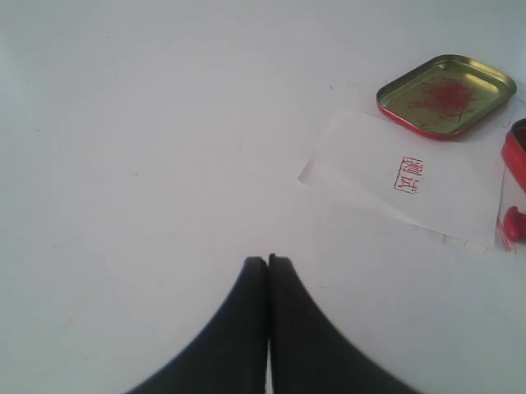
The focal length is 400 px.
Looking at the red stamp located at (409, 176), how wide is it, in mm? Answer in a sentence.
The red stamp located at (409, 176) is approximately 17 mm in width.
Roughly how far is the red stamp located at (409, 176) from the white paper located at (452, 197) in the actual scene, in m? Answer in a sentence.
The distance from the red stamp located at (409, 176) to the white paper located at (452, 197) is 0.033 m.
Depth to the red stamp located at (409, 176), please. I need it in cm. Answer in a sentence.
The red stamp located at (409, 176) lies at roughly 31.3 cm from the camera.
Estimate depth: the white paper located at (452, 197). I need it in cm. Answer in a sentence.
In this image, the depth of the white paper located at (452, 197) is roughly 29.9 cm.
